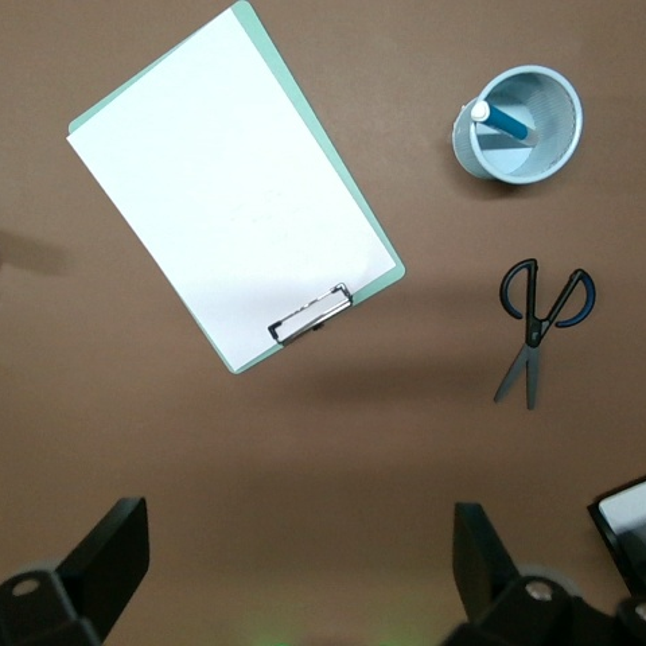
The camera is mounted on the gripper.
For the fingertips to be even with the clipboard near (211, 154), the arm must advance 0.39 metres.
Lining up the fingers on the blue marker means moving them 0.13 metres right and 0.20 metres up.
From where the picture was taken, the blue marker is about 0.41 metres away.
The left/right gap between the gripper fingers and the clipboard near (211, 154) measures 0.11 metres left.
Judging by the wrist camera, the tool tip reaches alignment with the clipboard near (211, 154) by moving up.
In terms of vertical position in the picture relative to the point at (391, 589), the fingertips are further up.
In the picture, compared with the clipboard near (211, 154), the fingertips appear lower.
